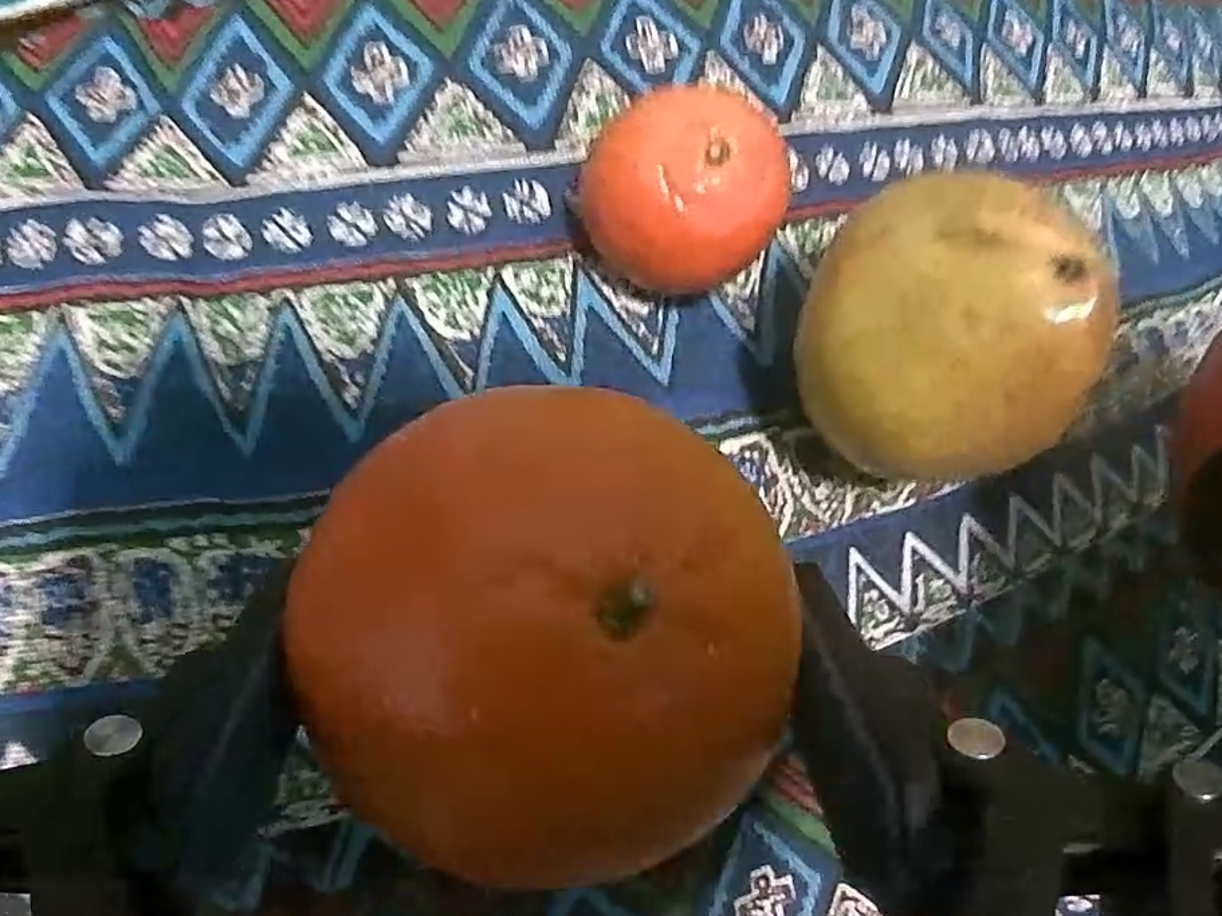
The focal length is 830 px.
If a caption for this image read 'the yellow fruit at 958,321 is on the left, the small orange at 682,193 is on the right', would the caption contain an error?
(A) yes (B) no
Answer: (A)
From the camera's view, does putting your hand on the left side of the yellow fruit at 958,321 and pushing move the yellow fruit at 958,321 toward the small orange at 682,193?
(A) yes (B) no
Answer: (B)
